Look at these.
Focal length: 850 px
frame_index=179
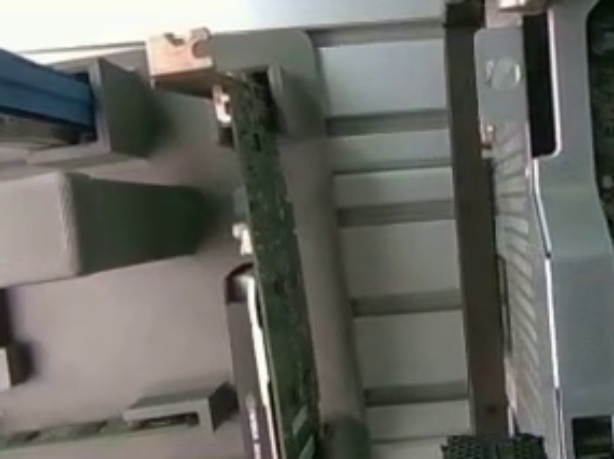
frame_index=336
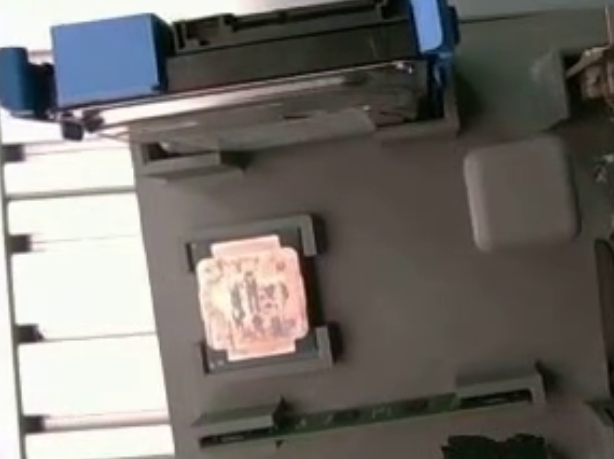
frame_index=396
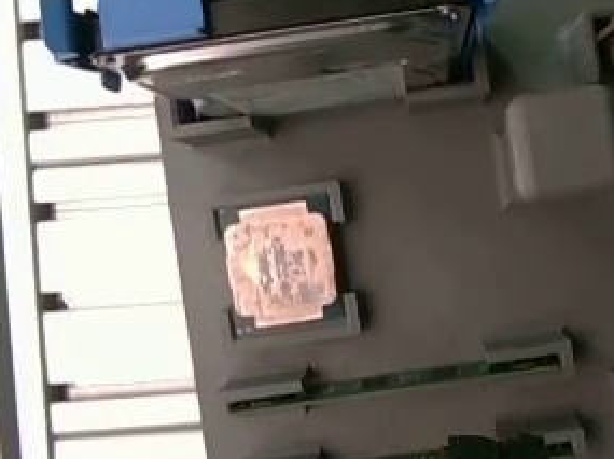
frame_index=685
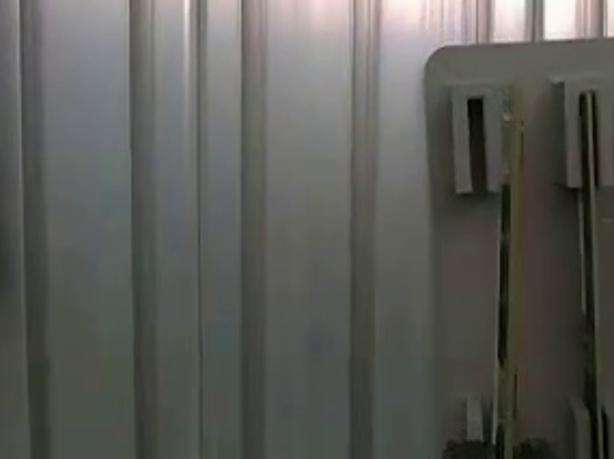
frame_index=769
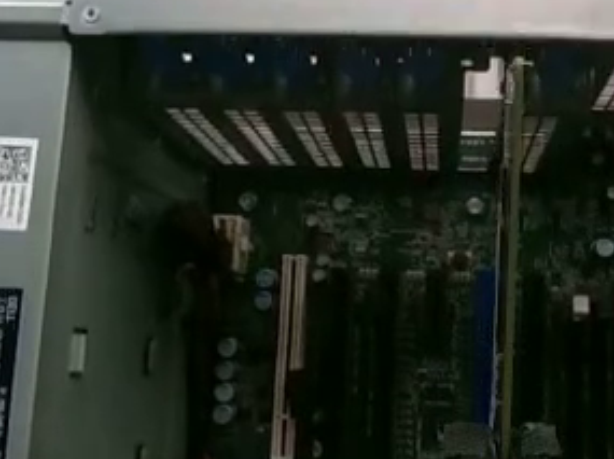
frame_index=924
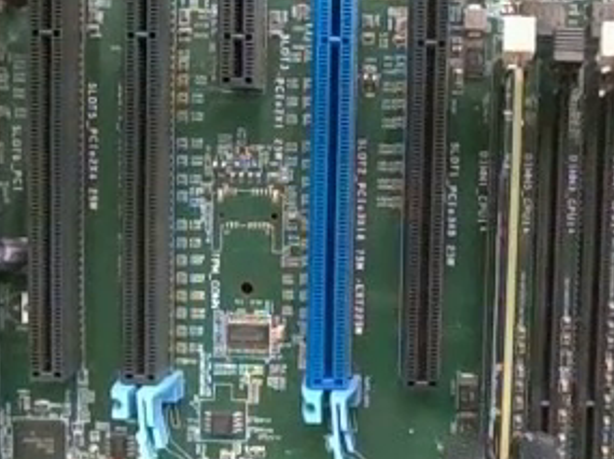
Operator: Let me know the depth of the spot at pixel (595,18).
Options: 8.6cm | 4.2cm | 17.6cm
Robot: 17.6cm
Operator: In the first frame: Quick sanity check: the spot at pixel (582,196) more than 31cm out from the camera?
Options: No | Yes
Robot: No
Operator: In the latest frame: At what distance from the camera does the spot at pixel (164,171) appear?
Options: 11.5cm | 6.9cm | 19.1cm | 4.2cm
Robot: 19.1cm
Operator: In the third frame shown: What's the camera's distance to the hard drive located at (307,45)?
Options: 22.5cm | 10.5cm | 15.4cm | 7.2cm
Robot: 22.5cm
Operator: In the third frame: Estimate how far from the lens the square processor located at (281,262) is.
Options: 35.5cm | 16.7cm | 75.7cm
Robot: 35.5cm
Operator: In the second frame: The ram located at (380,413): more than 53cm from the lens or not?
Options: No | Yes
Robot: No
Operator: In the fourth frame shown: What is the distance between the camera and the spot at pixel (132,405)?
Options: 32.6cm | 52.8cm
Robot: 32.6cm
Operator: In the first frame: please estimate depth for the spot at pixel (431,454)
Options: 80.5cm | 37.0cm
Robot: 37.0cm
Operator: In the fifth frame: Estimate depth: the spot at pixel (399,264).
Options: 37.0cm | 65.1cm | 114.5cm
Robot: 37.0cm
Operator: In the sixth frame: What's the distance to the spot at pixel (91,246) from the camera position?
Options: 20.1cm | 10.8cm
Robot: 20.1cm
